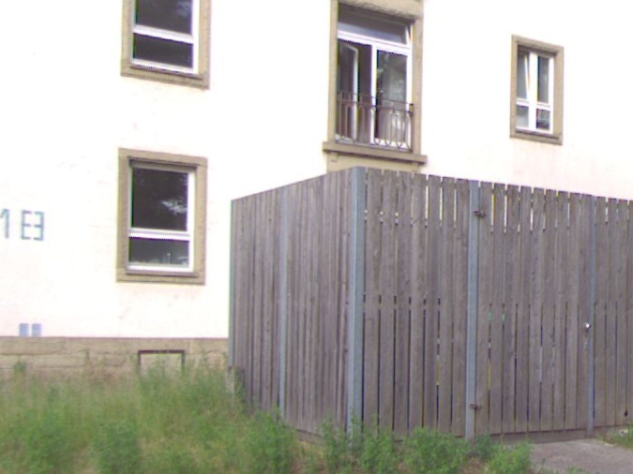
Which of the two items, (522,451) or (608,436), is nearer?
(522,451)

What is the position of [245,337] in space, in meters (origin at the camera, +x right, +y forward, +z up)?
(-0.78, 10.86, -1.11)

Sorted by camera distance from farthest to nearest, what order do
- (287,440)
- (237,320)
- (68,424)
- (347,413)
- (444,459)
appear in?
1. (237,320)
2. (68,424)
3. (287,440)
4. (347,413)
5. (444,459)

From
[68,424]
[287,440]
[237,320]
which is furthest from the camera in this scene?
[237,320]

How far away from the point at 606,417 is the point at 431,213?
2.97 meters

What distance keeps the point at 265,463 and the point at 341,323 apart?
1601 mm

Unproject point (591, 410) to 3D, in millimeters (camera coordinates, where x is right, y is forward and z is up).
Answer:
(2882, 9428, -1761)

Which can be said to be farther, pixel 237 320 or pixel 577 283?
pixel 237 320

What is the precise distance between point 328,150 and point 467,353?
10.5 meters

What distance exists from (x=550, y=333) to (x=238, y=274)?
12.4 ft

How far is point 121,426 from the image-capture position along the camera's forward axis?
7867mm

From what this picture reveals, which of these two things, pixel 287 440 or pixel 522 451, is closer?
pixel 522 451

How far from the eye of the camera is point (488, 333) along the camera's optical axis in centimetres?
896

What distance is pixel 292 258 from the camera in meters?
9.72

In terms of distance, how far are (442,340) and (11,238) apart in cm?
995

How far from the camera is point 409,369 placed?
8.57 meters

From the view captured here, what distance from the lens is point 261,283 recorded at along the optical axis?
10481 mm

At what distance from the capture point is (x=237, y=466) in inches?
308

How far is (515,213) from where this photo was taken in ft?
30.1

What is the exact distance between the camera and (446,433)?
7604mm

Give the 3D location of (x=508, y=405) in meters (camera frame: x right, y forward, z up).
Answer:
(1.89, 9.00, -1.60)

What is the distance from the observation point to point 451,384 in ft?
28.6

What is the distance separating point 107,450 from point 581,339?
15.5 ft
